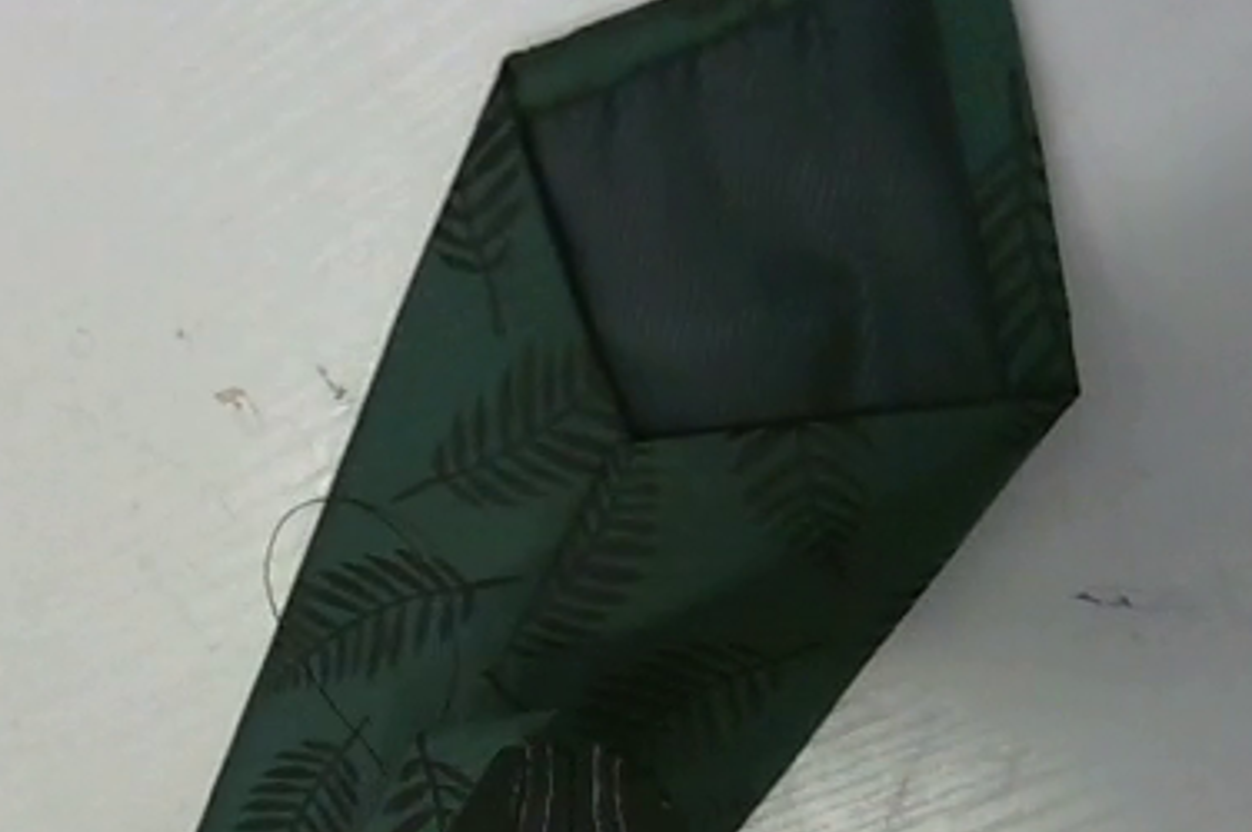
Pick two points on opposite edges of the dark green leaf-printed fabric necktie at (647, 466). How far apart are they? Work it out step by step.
Real size ≈ 7.0 cm
Endpoints: (383, 362), (928, 578)
Size in pixels = √((928 - 383)² + (578 - 362)²) = 586 px
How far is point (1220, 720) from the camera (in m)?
0.154
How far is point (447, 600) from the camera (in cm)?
16.5
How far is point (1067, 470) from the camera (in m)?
0.152
